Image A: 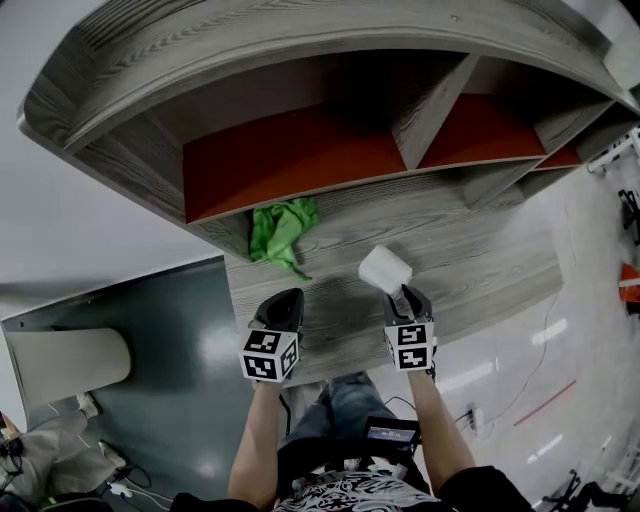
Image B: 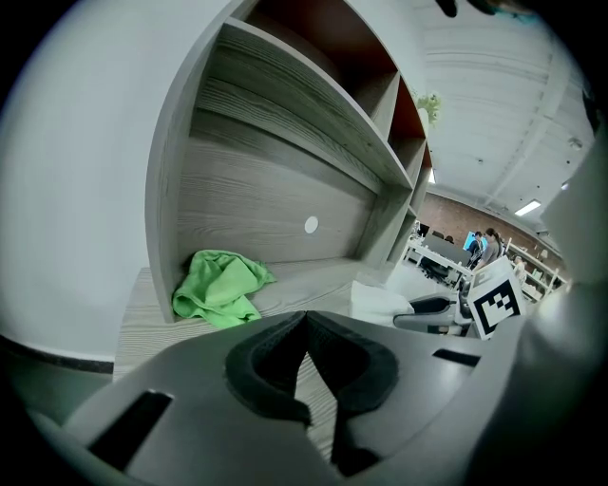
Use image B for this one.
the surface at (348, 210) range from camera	45.5 cm.
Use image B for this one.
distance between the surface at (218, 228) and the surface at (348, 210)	38.0 cm.
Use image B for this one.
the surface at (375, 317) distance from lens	20.9 cm.
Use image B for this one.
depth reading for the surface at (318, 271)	38.8 cm.
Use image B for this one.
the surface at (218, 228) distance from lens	24.4 cm.
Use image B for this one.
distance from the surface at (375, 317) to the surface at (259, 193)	30.8 cm.
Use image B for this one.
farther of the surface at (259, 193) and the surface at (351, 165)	The surface at (351, 165).
